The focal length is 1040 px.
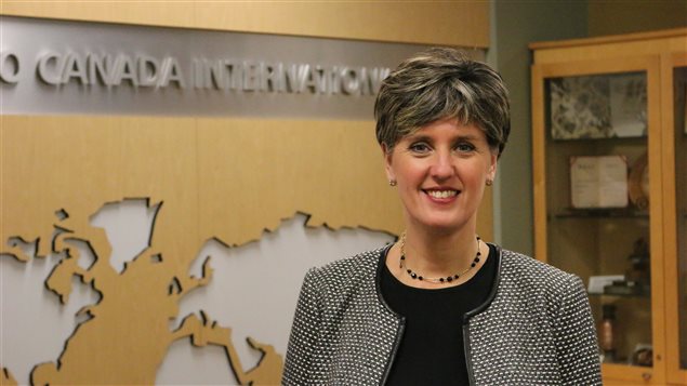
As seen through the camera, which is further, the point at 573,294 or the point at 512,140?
the point at 512,140

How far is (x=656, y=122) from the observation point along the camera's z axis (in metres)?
4.34

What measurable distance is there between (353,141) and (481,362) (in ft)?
8.52

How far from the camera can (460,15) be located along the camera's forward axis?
454cm

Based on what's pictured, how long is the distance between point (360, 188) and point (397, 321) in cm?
250

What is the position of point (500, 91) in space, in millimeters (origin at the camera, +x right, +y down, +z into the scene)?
(255, -165, 1690)

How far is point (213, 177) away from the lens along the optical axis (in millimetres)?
3752

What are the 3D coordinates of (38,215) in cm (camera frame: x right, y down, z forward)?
(-97, 7, 331)

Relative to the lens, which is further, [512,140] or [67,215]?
[512,140]

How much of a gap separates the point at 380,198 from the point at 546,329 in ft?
8.61

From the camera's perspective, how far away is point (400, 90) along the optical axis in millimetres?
1673

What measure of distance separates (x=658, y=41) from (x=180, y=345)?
2.33 metres

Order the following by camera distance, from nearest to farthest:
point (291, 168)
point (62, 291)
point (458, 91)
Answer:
point (458, 91) < point (62, 291) < point (291, 168)

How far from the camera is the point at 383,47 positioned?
4301 millimetres

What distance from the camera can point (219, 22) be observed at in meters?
3.77

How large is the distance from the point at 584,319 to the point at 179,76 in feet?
7.56

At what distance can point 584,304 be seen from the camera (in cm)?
167

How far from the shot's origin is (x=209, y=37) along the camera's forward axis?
148 inches

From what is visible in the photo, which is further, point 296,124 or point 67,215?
point 296,124

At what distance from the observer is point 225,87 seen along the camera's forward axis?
150 inches

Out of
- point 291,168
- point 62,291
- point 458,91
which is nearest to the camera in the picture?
point 458,91

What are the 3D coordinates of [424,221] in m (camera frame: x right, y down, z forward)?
(0.13, 0.04, 1.66)

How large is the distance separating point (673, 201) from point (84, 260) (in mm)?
2389
